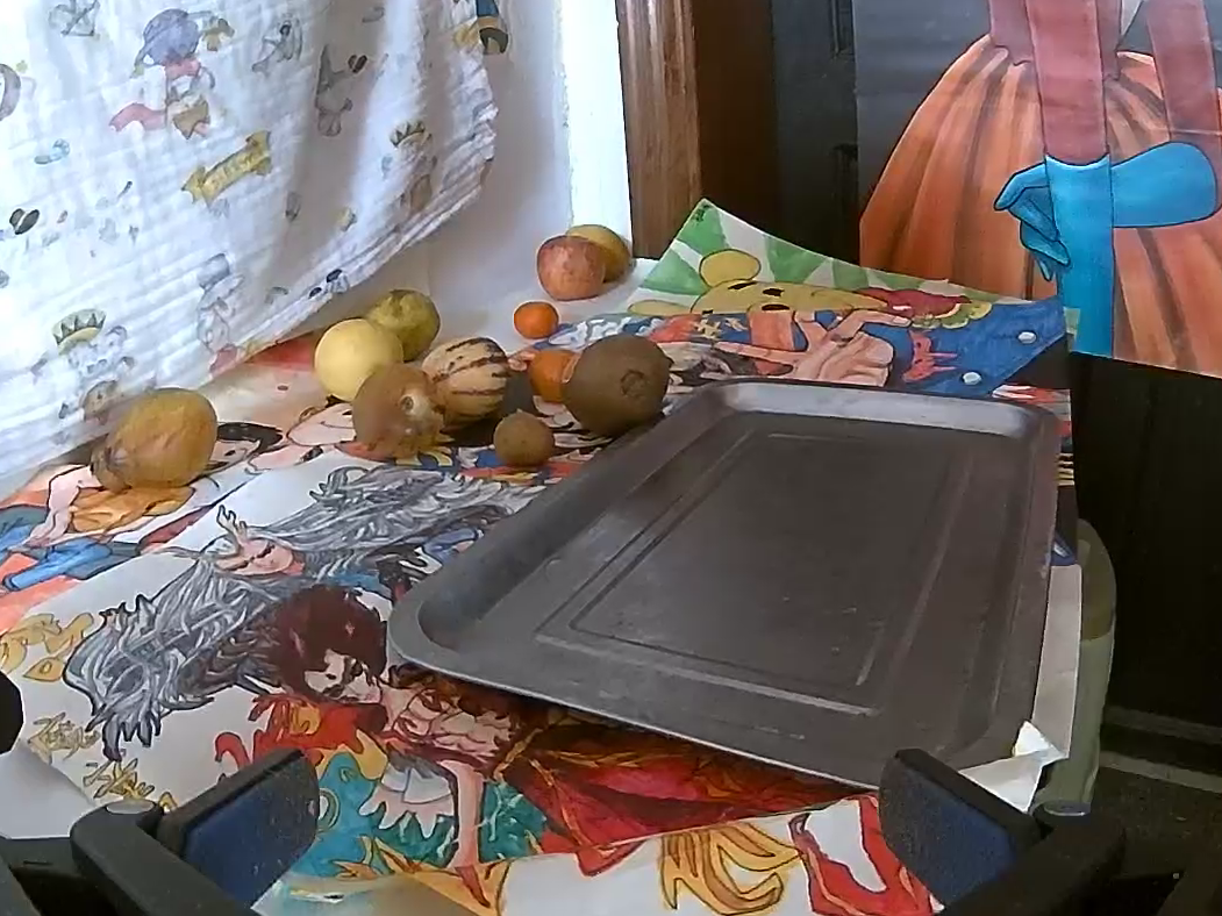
1. The kiwi at [617, 384] width?
It measures about 49 mm.
2. What depth does the camera see the kiwi at [617, 384] at?
Depth: 430 mm.
